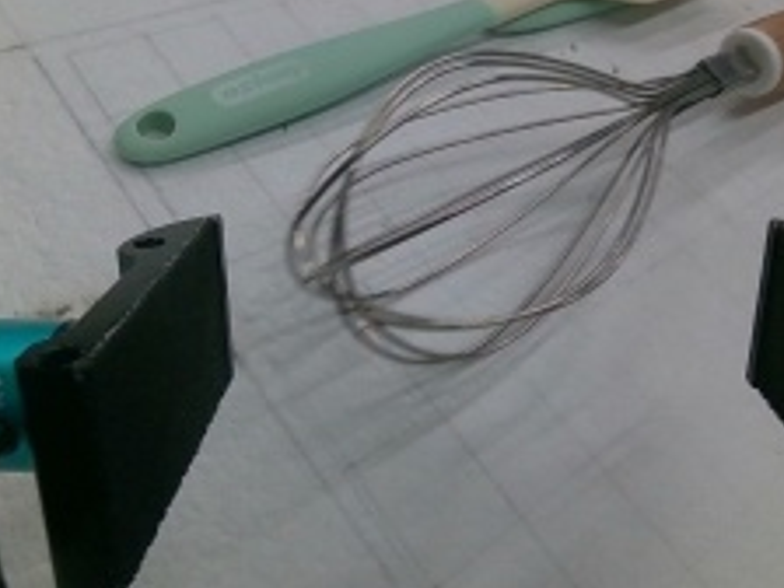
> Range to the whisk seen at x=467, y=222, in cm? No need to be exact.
17 centimeters
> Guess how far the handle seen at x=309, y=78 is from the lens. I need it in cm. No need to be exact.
18 centimeters
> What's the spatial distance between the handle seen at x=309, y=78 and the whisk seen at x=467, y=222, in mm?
50 millimeters
